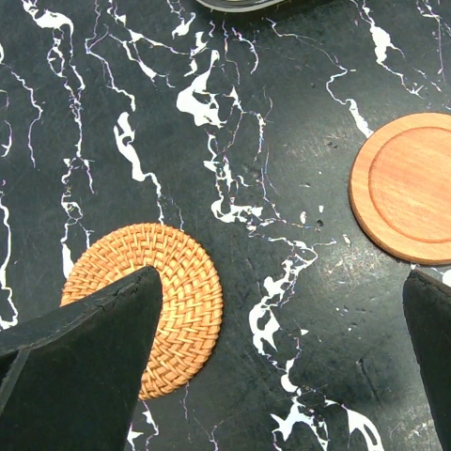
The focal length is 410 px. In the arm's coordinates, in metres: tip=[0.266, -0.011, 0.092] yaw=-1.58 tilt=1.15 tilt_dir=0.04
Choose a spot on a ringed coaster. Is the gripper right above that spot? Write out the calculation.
Ringed coaster: at (431, 182)
Spot straight below the gripper: (297, 299)
Gap right in the picture ≈ 0.076 m
Gap up in the picture ≈ 0.064 m
Picture right, in the arm's axes = (cos(yaw), sin(yaw)) = (cos(-1.58), sin(-1.58)) = (-0.009, -1.000)
Picture up, in the arm's axes = (-sin(yaw), cos(yaw)) = (1.000, -0.009)
Move = gap right * picture right + gap up * picture up = 0.076 * (-0.009, -1.000) + 0.064 * (1.000, -0.009) = (0.063, -0.077) m
Goal = tip + move = (0.266, -0.011) + (0.063, -0.077) = (0.329, -0.088) m
Distance to move = sqrt(0.063^2 + (-0.077)^2) = 0.099 m
Lined up (within 0.02 m)? 0.099 >= 0.02, so no
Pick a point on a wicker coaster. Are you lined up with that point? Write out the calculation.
Wicker coaster: at (141, 244)
Spot straight below the gripper: (297, 299)
Gap right in the picture ≈ -0.091 m
Gap up in the picture ≈ 0.032 m
Picture right, in the arm's axes = (cos(yaw), sin(yaw)) = (cos(-1.58), sin(-1.58)) = (-0.009, -1.000)
Picture up, in the arm's axes = (-sin(yaw), cos(yaw)) = (1.000, -0.009)
Move = gap right * picture right + gap up * picture up = -0.091 * (-0.009, -1.000) + 0.032 * (1.000, -0.009) = (0.033, 0.091) m
Goal = tip + move = (0.266, -0.011) + (0.033, 0.091) = (0.299, 0.080) m
Distance to move = sqrt(0.033^2 + 0.091^2) = 0.097 m
Lined up (within 0.02 m)? 0.097 >= 0.02, so no
